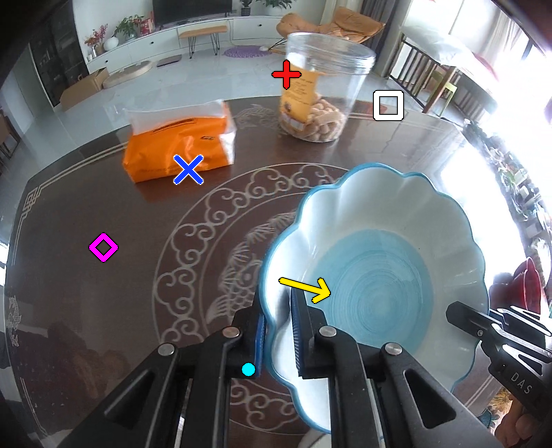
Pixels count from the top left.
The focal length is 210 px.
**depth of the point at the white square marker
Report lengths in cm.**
39.4

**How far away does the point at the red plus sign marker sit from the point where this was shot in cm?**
21.8

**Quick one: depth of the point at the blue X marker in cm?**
24.4

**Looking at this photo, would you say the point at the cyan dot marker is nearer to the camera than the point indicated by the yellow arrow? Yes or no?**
Yes.

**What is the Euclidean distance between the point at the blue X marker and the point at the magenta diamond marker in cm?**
15.3

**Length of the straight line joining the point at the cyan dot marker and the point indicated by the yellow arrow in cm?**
8.4

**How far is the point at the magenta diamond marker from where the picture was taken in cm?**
20.2

